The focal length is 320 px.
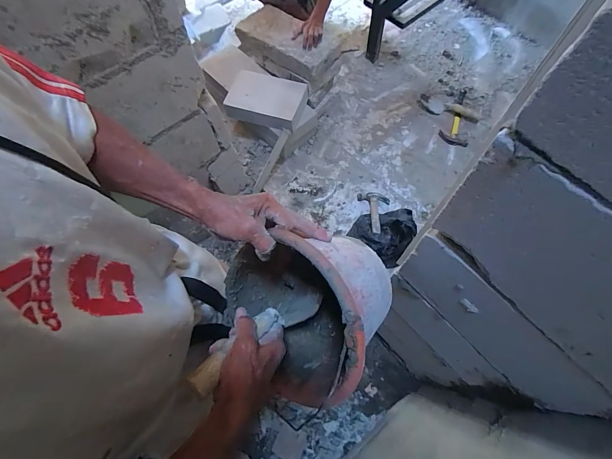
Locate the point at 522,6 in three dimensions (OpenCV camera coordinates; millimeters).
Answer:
(1175, -1211, 1749)

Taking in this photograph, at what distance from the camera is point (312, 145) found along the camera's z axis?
1527 mm

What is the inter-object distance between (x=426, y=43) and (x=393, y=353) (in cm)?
162.2

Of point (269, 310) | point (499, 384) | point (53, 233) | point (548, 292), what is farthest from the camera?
point (499, 384)

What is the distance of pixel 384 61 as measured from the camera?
5.654ft

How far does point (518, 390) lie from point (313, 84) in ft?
4.219

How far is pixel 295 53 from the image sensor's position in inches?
51.56

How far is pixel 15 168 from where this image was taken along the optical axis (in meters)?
0.196

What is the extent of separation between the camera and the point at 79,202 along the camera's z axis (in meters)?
0.240

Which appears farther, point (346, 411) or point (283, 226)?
point (346, 411)

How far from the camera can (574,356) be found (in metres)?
0.366

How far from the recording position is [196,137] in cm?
102.9

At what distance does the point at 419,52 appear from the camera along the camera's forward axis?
174.8 cm

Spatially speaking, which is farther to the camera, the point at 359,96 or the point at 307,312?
the point at 359,96

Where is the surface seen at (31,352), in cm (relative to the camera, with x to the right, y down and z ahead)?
(-15.2, 6.8, 17.8)

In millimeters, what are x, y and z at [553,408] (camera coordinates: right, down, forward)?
(367, 265, 476)

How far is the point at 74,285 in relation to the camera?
0.226 metres

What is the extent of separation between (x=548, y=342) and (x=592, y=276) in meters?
0.153

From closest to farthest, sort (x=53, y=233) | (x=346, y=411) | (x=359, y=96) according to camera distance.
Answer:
1. (x=53, y=233)
2. (x=346, y=411)
3. (x=359, y=96)

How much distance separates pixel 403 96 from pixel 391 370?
4.203 ft

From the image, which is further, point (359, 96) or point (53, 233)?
point (359, 96)

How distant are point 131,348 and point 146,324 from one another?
0.024 m

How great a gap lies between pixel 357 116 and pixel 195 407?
4.782ft
